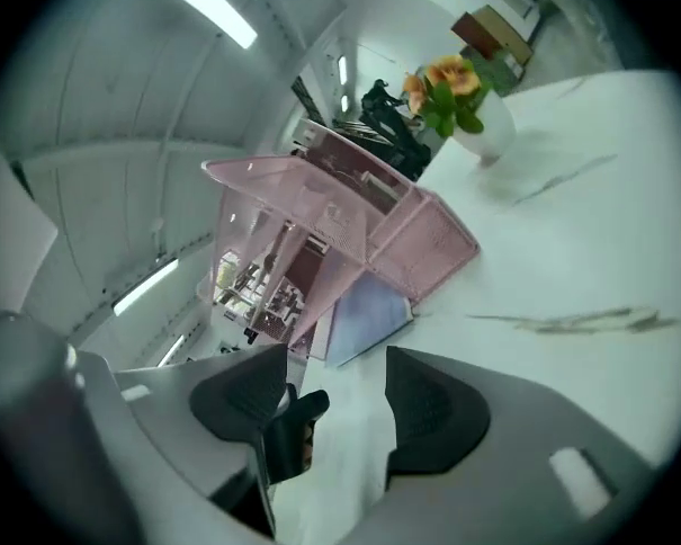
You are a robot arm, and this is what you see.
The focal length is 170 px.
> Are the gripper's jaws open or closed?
The gripper's jaws are open.
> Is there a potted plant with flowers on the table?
Yes, a small potted plant with flowers is on the table.
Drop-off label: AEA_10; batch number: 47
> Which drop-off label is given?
The drop-off label is AEA_10.
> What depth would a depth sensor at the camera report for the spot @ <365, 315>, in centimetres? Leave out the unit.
27
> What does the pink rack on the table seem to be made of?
It seems to be made of metal mesh.
